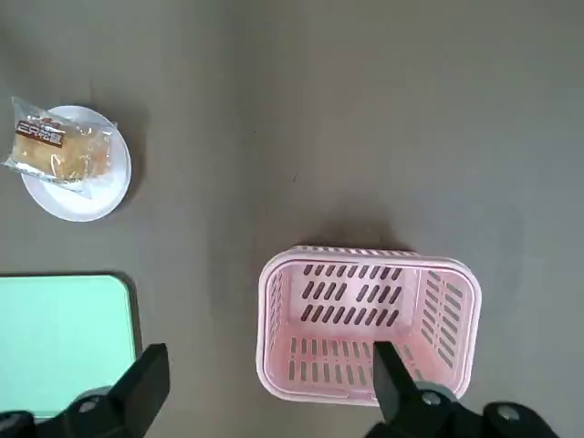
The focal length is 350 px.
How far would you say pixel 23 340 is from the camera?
63.1cm

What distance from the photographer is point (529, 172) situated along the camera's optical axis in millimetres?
550

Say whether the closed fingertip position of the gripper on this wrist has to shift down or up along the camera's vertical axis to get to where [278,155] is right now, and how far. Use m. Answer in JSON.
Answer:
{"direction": "up", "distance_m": 0.158}

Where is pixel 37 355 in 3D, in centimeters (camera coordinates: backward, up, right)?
(-63.4, -24.4, -46.2)

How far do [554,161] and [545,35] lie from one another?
0.19 m

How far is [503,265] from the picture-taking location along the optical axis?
57.5 centimetres

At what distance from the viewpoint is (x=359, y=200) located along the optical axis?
1.869 feet

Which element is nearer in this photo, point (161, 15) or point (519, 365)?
point (161, 15)

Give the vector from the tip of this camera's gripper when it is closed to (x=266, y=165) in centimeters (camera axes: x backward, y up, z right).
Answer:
(-41.2, 14.3, -3.3)

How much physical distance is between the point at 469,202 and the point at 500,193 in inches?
1.95

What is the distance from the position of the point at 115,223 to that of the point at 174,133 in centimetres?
18.3

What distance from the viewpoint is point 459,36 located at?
524 millimetres

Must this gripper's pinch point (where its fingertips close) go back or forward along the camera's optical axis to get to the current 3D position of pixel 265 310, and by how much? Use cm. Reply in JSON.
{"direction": "forward", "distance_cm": 29.4}

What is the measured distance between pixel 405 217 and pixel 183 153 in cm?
37.3

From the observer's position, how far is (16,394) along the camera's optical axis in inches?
25.50

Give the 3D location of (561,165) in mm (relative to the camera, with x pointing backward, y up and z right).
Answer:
(-546, 86, 419)

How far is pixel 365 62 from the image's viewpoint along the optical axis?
536 mm

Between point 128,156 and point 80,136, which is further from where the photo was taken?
point 128,156

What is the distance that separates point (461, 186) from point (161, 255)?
506 mm

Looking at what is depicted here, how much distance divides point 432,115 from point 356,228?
212 mm

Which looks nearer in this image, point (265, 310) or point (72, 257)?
point (265, 310)

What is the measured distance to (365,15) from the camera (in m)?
0.53

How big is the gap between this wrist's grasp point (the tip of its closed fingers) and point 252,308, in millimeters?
465

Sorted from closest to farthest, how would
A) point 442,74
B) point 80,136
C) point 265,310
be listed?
point 265,310 → point 80,136 → point 442,74

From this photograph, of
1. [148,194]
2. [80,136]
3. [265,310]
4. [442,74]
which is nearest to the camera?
[265,310]

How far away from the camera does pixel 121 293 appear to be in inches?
23.88

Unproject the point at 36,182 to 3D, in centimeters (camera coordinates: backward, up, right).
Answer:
(-58.4, 6.3, -42.7)
